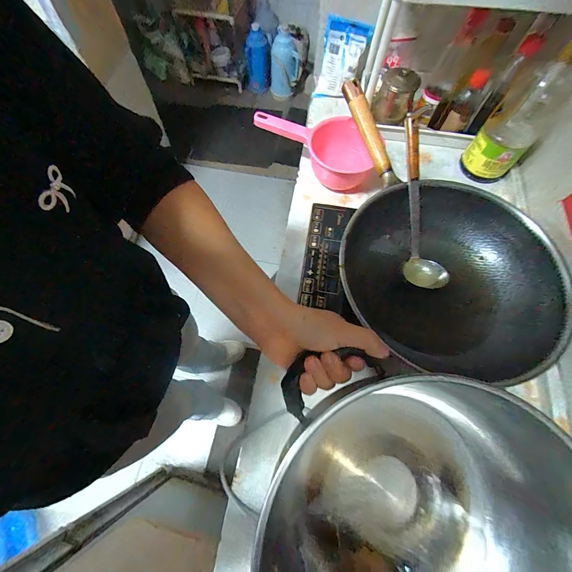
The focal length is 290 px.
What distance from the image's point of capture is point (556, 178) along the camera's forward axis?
545 mm

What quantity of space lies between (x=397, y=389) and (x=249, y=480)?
0.26m

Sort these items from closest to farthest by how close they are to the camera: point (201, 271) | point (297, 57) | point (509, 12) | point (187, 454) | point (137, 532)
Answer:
point (201, 271) < point (509, 12) < point (137, 532) < point (187, 454) < point (297, 57)

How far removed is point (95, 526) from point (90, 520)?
0.02 meters

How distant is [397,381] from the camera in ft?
0.88

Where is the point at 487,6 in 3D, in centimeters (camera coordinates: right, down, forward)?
(32.3, -45.0, 45.6)

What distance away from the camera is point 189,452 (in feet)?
3.49

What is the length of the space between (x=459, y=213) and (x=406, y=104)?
303mm

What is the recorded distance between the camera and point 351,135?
617 mm

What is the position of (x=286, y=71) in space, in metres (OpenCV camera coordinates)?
(-0.005, -1.144, 1.482)

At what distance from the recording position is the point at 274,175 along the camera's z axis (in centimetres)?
148.1

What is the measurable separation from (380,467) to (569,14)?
29.42 inches

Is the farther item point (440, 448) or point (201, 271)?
point (440, 448)

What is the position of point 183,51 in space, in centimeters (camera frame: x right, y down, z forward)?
(-60.1, -136.3, 159.1)

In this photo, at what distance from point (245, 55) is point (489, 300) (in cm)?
172.9

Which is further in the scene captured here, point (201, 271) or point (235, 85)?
point (235, 85)

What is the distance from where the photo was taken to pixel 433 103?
2.017 ft

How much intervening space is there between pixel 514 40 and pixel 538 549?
778 millimetres

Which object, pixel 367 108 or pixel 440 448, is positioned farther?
pixel 367 108

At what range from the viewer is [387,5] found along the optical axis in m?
0.56

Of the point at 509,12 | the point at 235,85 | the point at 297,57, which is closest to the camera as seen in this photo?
the point at 509,12

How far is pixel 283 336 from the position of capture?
0.24m

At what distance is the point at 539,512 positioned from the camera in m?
0.32
